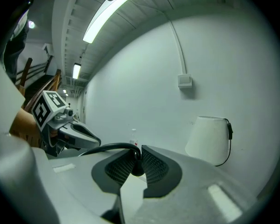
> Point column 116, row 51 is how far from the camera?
100.2 centimetres
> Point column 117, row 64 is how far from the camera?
92.7 centimetres
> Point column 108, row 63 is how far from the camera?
117.0 centimetres
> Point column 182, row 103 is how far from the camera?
40.5 centimetres
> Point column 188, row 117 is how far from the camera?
38.0 centimetres
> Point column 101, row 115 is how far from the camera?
120.1 centimetres
